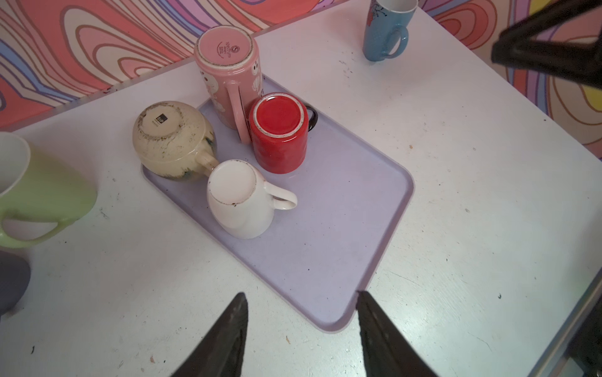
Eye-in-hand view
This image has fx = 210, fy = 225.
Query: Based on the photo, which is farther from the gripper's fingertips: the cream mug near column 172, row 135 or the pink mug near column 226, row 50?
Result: the pink mug
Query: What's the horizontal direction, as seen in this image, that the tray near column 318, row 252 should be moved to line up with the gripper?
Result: left
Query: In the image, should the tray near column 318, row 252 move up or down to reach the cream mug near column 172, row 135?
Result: up
